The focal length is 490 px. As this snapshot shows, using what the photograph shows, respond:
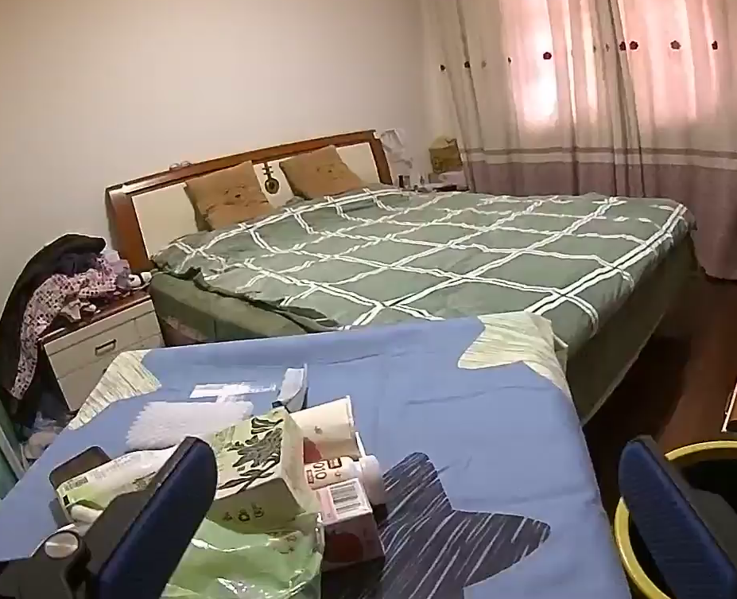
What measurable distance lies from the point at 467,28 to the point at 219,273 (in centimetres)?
265.2

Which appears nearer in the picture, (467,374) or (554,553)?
(554,553)

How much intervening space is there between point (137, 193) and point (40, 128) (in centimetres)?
67.2

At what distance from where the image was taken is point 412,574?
0.293 metres

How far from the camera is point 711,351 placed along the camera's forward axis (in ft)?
6.190

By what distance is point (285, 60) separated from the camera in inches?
112.36

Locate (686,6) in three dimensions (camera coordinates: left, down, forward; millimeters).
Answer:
(-1822, -1764, 2046)

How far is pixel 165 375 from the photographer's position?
0.646 m

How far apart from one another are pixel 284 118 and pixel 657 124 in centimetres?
233.8

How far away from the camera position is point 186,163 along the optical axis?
2559 mm

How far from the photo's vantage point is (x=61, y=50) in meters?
1.958

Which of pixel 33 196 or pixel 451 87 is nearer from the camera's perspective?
pixel 33 196

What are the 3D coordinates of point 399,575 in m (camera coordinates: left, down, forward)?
(-0.017, 0.188, 0.295)

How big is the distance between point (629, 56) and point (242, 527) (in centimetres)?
321.0

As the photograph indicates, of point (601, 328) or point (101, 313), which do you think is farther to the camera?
point (101, 313)

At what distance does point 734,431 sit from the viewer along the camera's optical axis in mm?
580

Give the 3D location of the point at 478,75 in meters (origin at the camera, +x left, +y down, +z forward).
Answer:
(-0.785, -1.676, 3.307)

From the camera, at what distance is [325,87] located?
308.4 centimetres

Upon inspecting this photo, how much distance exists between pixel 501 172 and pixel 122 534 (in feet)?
11.933

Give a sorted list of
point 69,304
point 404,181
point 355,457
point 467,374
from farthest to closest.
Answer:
point 404,181 > point 69,304 > point 467,374 > point 355,457

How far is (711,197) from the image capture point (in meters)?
2.311

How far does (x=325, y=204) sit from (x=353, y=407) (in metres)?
2.306

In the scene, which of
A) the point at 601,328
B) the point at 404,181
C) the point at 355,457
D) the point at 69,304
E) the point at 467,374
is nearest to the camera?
the point at 355,457
